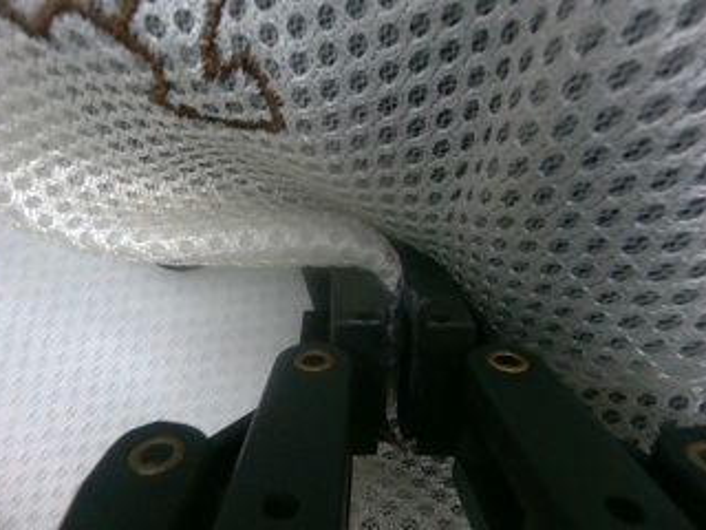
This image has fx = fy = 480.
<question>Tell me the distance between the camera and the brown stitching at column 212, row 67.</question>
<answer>9.7 cm</answer>
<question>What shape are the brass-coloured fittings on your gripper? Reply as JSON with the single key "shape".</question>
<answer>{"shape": "ring"}</answer>
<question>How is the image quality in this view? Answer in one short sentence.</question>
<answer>The image is a bit soft and grainy, but the main details are still clear.</answer>
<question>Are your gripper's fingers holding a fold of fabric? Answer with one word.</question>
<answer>Yes</answer>
